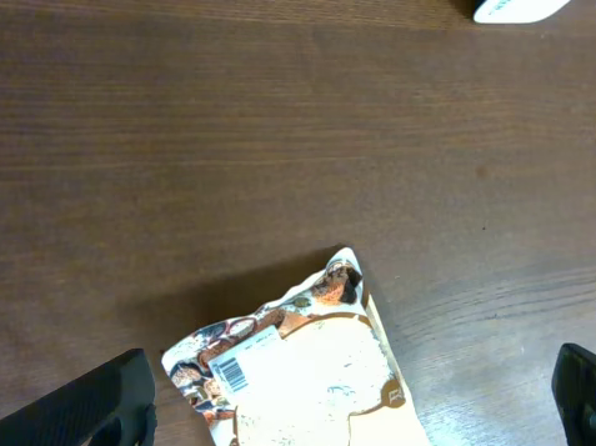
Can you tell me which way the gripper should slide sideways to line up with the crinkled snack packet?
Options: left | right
left
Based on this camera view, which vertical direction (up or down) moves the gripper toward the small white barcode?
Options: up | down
down
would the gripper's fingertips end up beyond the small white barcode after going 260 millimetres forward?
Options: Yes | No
Yes
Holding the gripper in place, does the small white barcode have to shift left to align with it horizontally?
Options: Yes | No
No
